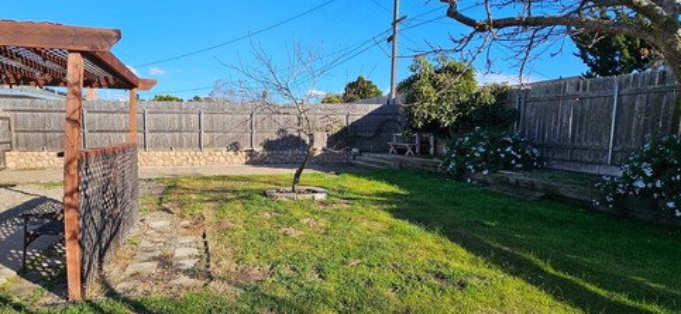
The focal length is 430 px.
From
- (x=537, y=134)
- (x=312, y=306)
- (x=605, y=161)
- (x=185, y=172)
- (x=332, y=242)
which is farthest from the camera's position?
(x=185, y=172)

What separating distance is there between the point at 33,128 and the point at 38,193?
654 centimetres

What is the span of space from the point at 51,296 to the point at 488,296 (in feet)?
10.8

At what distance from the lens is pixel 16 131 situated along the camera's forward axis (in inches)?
488

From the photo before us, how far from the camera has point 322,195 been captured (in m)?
7.32

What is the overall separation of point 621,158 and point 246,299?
7.22 m

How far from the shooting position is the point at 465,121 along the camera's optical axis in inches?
429

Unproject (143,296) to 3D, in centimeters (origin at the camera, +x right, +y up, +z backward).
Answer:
(-149, -105, -306)

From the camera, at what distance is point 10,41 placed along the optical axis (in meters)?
2.66

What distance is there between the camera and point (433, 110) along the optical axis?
10.3m

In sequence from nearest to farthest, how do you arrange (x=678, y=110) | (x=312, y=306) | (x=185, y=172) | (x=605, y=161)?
1. (x=312, y=306)
2. (x=678, y=110)
3. (x=605, y=161)
4. (x=185, y=172)

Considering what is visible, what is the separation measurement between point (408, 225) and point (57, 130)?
12.5m

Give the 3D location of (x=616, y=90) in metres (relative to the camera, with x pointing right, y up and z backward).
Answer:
(4.67, 1.12, -7.91)

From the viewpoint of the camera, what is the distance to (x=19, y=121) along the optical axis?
12.4 m

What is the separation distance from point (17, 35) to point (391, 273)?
3.29m

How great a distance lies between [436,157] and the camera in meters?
13.0

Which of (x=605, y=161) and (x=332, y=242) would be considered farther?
(x=605, y=161)

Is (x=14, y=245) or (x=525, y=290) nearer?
(x=525, y=290)

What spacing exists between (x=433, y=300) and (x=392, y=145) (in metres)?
11.7

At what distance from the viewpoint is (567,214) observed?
20.4 ft

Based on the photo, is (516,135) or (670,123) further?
(516,135)

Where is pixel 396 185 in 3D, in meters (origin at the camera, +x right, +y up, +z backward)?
(1.16, -0.61, -9.26)

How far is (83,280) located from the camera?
9.95 feet
